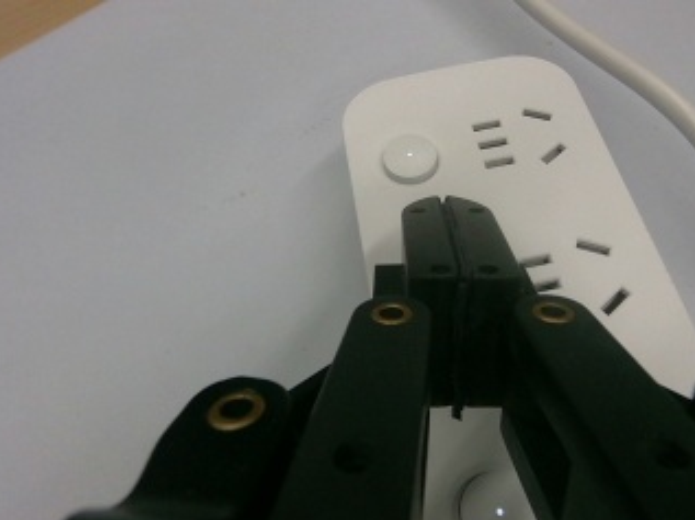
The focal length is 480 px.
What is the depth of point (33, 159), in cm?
18.7
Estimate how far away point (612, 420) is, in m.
0.054
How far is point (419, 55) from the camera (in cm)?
19.5
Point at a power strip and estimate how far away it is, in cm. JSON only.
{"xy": [476, 130], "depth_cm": 13.7}
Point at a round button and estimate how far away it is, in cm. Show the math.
Pixel: (411, 154)
Endpoints: (382, 159), (437, 159)
Apparent span = 437 - 382 = 55 px
True span ≈ 1.5 cm
Distance from the camera = focal length · true span / apparent span = 480 · 1.5 / 55 = 13.1 cm
